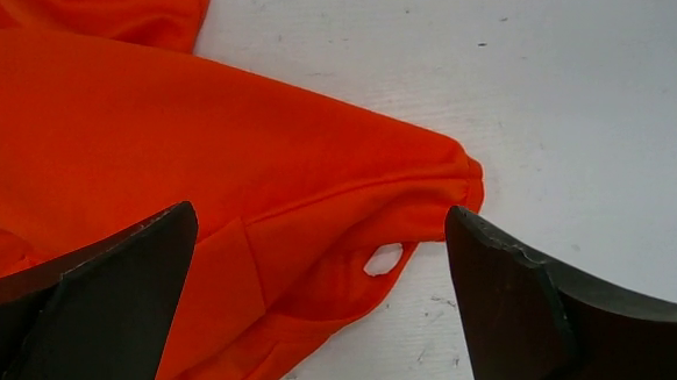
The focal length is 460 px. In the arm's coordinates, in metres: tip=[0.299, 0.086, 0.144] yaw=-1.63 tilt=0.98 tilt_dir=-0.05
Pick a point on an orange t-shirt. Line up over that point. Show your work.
Orange t-shirt: at (99, 124)
Going straight down, the gripper lands at: (326, 213)
Offset right in the image ~ -0.127 m
Offset up in the image ~ 0.047 m
Image right, in the arm's axes = (cos(yaw), sin(yaw)) = (cos(-1.63), sin(-1.63)) = (-0.059, -0.998)
Image up, in the arm's axes = (-sin(yaw), cos(yaw)) = (0.998, -0.059)
Move = offset right * image right + offset up * image up = -0.127 * (-0.059, -0.998) + 0.047 * (0.998, -0.059) = (0.054, 0.124) m
Goal = tip + move = (0.299, 0.086) + (0.054, 0.124) = (0.353, 0.210) m
Distance to move = sqrt(0.054**2 + 0.124**2) = 0.135 m
Lined up to begin with (within 0.02 m)? 0.135 >= 0.02, so no
